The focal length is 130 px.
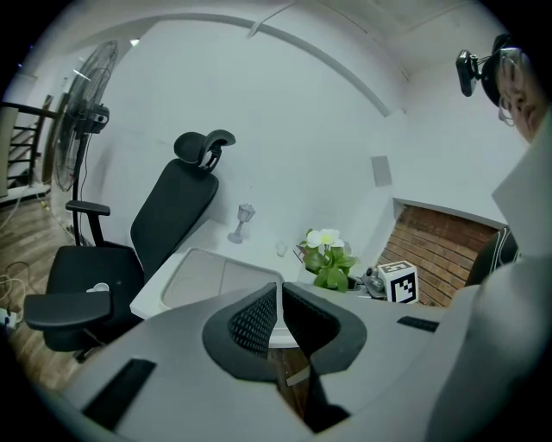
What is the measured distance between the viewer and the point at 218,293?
25.2 centimetres

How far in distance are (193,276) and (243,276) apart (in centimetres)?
13.8

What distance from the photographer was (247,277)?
35.6 cm

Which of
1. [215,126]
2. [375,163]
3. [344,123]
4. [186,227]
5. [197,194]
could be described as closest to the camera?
[186,227]

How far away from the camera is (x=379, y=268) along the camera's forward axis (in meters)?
0.214

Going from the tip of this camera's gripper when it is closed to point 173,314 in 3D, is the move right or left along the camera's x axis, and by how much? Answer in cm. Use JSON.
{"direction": "left", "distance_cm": 6.4}

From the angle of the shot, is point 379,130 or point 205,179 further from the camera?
point 379,130

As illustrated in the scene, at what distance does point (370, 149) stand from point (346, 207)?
1.600ft

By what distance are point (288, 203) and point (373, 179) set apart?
714mm

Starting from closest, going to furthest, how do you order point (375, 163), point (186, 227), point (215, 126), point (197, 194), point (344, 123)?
point (186, 227), point (197, 194), point (215, 126), point (344, 123), point (375, 163)

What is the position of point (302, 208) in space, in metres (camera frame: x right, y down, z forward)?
(0.155, -0.073, 0.775)

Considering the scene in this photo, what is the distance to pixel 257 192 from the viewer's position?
0.697 m

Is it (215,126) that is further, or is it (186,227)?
(215,126)

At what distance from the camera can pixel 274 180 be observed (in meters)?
0.700

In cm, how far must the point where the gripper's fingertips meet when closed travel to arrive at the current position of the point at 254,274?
30.9

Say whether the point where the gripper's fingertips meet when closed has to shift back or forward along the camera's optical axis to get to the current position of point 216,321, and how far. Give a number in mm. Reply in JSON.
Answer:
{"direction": "back", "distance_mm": 60}

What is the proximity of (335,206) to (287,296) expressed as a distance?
2.764 feet

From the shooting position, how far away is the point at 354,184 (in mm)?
813

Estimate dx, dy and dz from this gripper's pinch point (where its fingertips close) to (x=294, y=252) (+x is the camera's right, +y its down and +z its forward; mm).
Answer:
(103, 146, 680)

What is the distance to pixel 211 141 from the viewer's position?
1.034 ft

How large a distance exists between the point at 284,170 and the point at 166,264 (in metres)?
0.666

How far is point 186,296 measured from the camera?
7.94 inches

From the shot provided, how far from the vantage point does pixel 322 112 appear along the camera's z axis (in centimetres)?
64.3

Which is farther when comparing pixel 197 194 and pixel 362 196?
pixel 362 196

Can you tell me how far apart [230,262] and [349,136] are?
0.995 metres

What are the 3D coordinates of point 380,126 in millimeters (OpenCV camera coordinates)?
(836, -757, 740)

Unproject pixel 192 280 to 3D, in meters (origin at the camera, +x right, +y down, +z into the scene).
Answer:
(-0.187, 0.133, 0.246)
